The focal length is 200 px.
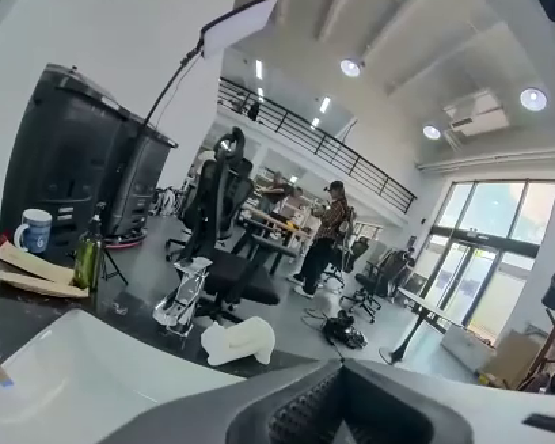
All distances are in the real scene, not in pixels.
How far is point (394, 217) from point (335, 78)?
455.7cm

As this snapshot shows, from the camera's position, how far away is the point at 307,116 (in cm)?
578.5

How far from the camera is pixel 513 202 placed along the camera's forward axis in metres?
2.775

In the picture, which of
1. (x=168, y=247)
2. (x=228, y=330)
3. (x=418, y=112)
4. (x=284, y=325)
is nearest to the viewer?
(x=228, y=330)

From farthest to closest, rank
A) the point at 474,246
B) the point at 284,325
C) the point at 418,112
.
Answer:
the point at 418,112 → the point at 474,246 → the point at 284,325

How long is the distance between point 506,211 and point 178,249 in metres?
6.346

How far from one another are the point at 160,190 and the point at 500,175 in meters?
7.139

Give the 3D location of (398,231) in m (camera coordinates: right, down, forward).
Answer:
(3.879, 0.206, 5.875)

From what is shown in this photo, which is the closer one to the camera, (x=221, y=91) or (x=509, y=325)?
(x=509, y=325)

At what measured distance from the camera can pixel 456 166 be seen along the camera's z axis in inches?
176.14

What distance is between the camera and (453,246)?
4047 millimetres

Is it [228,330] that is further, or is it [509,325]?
[509,325]

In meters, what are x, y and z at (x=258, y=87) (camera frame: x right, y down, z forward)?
(-0.681, -3.749, 5.540)

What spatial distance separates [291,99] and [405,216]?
5.023 meters

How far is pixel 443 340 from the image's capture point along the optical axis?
249.9cm

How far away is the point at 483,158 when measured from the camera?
11.229 feet

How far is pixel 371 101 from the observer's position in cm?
527.7

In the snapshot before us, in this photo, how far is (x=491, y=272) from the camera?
2.743 m

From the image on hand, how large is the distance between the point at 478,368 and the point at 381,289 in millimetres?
2116

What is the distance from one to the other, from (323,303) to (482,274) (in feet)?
12.884

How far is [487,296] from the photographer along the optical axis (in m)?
2.633

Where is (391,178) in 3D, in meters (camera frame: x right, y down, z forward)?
(3.475, -1.496, 5.785)

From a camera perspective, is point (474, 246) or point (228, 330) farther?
point (474, 246)
